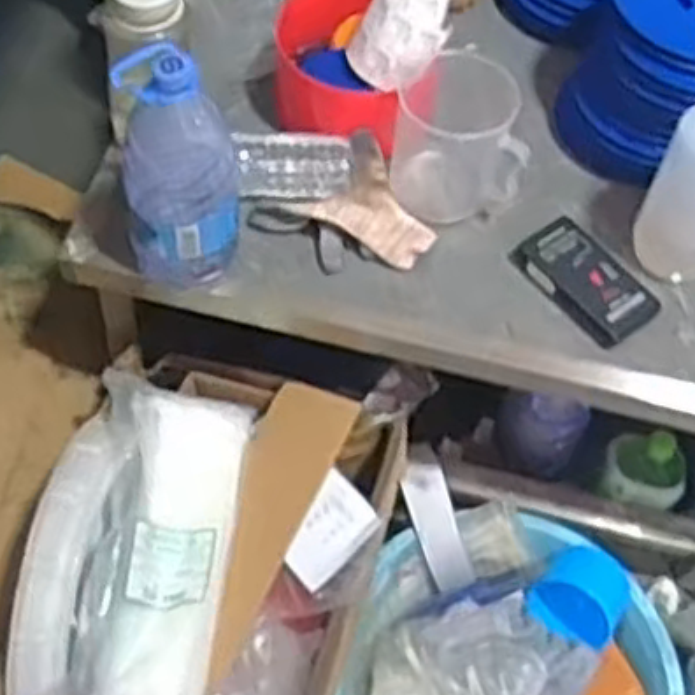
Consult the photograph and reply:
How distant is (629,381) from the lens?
1.056m

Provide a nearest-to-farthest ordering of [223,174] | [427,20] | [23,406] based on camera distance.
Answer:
[223,174]
[427,20]
[23,406]

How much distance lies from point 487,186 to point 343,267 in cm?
15.7

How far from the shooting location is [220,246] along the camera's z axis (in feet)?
3.362

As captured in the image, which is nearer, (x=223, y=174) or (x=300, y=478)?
(x=223, y=174)

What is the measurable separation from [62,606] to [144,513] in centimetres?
11.3

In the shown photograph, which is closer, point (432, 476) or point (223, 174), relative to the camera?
point (223, 174)

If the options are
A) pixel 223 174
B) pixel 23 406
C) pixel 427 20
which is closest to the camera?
pixel 223 174

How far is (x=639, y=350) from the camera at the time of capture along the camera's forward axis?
3.419ft

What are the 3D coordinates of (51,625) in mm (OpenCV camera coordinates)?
(-261, 246, 998)

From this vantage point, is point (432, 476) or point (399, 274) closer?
point (399, 274)

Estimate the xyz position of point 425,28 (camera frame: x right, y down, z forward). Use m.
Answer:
(0.074, -0.302, 1.072)

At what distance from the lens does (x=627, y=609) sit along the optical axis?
125.1 cm

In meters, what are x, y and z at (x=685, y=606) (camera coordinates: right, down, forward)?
(0.390, 0.299, 1.367)

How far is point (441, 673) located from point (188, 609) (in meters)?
0.267

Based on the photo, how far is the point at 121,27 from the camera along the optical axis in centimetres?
101.7

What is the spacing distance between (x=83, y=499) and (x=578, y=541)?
0.561 meters

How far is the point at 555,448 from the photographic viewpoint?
52.26 inches

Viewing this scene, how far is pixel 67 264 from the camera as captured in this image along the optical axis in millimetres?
1106

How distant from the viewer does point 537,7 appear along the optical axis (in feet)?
4.004

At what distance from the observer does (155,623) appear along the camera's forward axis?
1.027 meters

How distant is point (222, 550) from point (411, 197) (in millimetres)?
386

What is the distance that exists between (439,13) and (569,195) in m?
0.233
